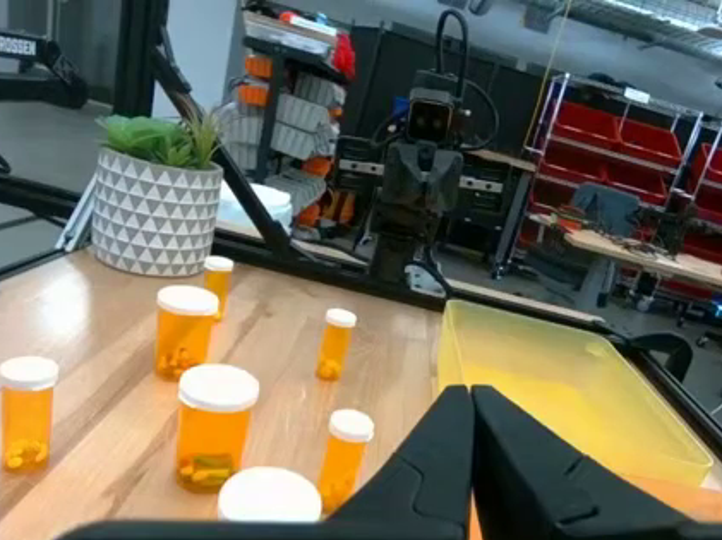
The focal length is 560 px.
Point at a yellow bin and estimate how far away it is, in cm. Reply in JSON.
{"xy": [553, 366], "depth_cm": 63.0}
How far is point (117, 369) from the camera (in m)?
0.43
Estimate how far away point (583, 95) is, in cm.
432.9
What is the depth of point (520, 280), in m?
4.11
